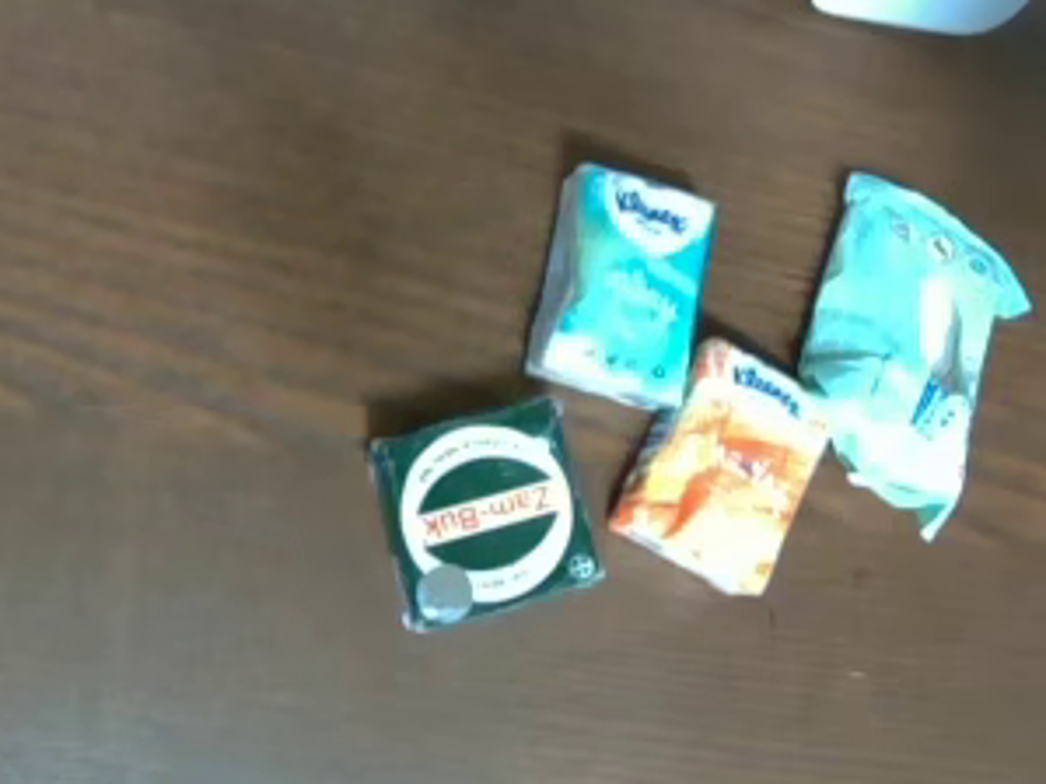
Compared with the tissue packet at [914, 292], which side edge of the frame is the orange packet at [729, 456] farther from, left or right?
right
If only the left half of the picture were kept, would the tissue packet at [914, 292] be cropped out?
yes
